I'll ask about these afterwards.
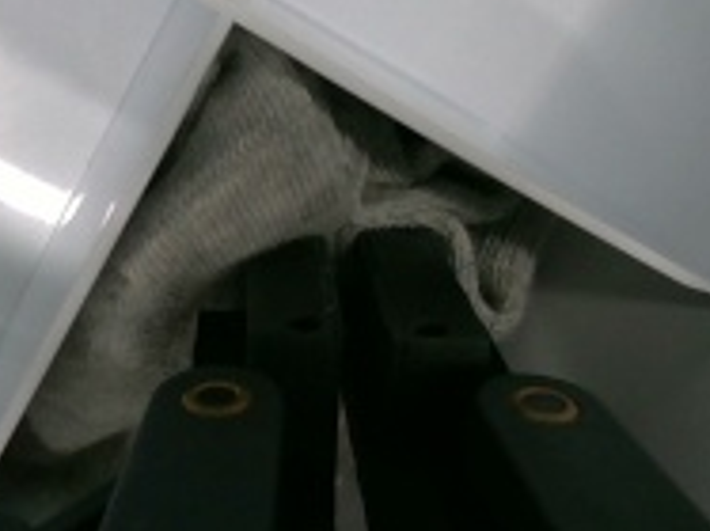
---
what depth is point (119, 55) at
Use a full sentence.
The distance from the camera to point (119, 55) is 117 millimetres.
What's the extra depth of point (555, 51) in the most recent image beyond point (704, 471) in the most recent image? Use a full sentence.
The range offset of point (555, 51) in the most recent image beyond point (704, 471) in the most recent image is 44 millimetres.
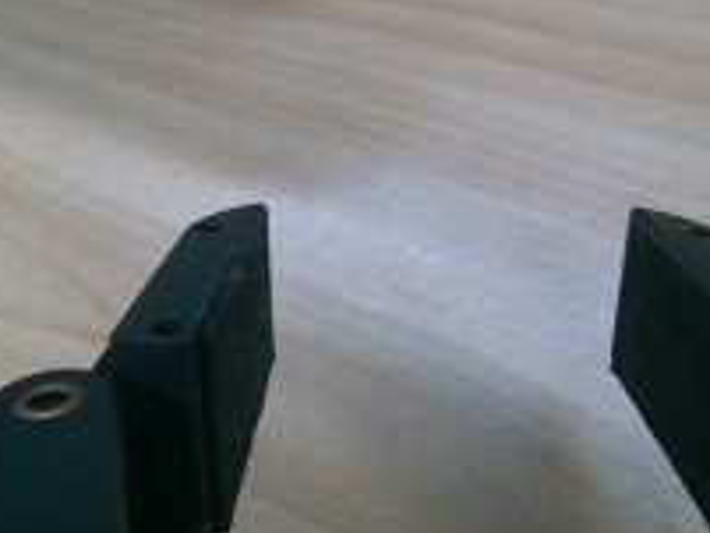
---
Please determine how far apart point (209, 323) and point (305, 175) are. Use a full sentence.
The straight-line distance between point (209, 323) and point (305, 175) is 76 millimetres.
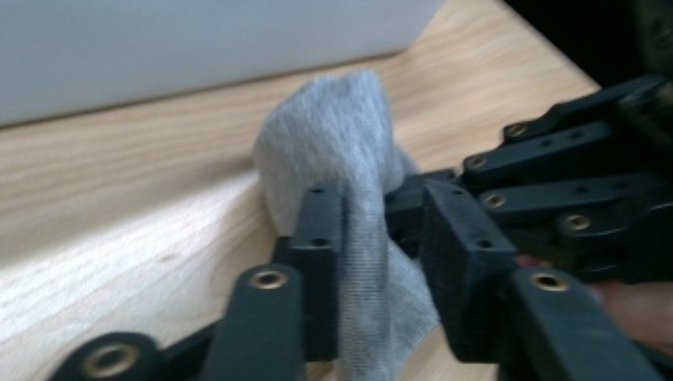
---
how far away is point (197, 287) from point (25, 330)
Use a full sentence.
Point (25, 330) and point (197, 287) are 41 millimetres apart.
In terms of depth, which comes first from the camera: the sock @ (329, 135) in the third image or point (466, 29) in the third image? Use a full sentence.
Comparing the sock @ (329, 135) in the third image and point (466, 29) in the third image, the smaller distance from the camera belongs to the sock @ (329, 135) in the third image.
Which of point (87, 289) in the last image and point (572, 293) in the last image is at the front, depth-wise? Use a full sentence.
Checking point (87, 289) in the last image against point (572, 293) in the last image, the one with less depth is point (572, 293) in the last image.
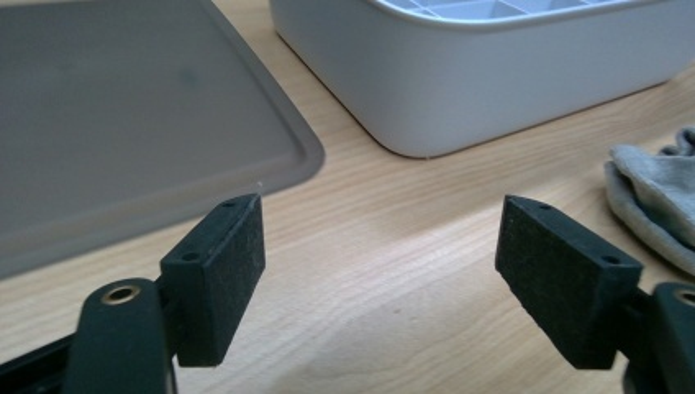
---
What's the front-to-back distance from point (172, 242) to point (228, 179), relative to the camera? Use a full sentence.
Compared with point (172, 242), point (228, 179) is farther from the lens by 28 millimetres.
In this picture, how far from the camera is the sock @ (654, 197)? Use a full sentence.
The depth at the sock @ (654, 197) is 164 millimetres.
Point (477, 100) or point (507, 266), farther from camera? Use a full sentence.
Of the two, point (477, 100) and point (507, 266), the farther is point (477, 100).
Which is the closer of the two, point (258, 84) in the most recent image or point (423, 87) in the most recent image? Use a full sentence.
Of point (423, 87) in the most recent image and point (258, 84) in the most recent image, the one nearer the lens is point (423, 87) in the most recent image.
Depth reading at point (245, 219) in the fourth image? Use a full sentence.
From the lens, point (245, 219) in the fourth image is about 85 millimetres away.
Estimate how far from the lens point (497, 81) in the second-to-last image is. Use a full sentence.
Point (497, 81) in the second-to-last image is at a depth of 310 millimetres.
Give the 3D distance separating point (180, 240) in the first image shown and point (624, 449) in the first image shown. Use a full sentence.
The straight-line distance between point (180, 240) in the first image shown and point (624, 449) in the first image shown is 50 millimetres.
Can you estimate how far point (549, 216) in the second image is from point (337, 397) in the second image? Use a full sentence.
distance from point (337, 397) in the second image to point (549, 216) in the second image is roughly 50 millimetres
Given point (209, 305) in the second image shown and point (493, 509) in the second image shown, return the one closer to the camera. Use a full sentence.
Looking at point (209, 305) in the second image shown and point (493, 509) in the second image shown, the camera sits closer to point (209, 305) in the second image shown.
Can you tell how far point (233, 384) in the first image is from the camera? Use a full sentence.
Point (233, 384) in the first image has a depth from the camera of 69 millimetres.
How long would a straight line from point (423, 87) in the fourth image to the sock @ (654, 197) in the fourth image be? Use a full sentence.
From point (423, 87) in the fourth image to the sock @ (654, 197) in the fourth image it is 119 millimetres.
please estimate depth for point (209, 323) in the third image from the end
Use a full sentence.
The image puts point (209, 323) in the third image from the end at a depth of 75 millimetres.
